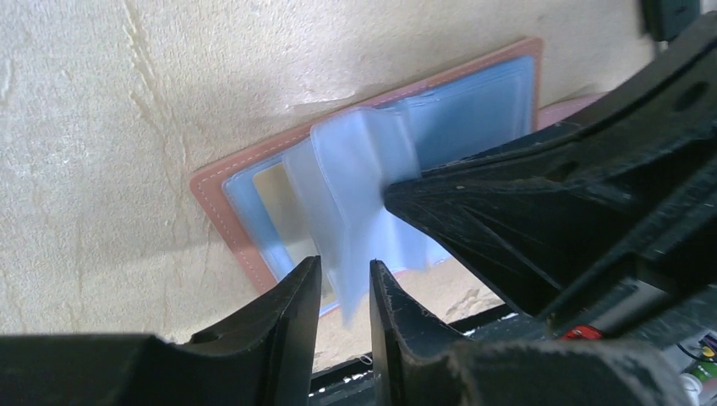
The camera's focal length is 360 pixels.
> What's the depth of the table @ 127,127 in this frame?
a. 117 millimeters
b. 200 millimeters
a
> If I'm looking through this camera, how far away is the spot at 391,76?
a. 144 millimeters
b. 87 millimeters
a
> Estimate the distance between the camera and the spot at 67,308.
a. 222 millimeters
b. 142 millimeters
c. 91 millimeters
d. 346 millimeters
b
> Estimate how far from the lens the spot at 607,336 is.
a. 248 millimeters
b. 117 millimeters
b
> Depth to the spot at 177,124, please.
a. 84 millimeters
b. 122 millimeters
b
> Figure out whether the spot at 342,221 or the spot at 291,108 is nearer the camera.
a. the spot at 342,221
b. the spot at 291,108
b
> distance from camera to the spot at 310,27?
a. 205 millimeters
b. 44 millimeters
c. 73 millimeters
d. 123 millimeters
d
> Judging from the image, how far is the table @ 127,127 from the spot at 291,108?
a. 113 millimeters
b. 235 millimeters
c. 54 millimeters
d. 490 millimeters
c
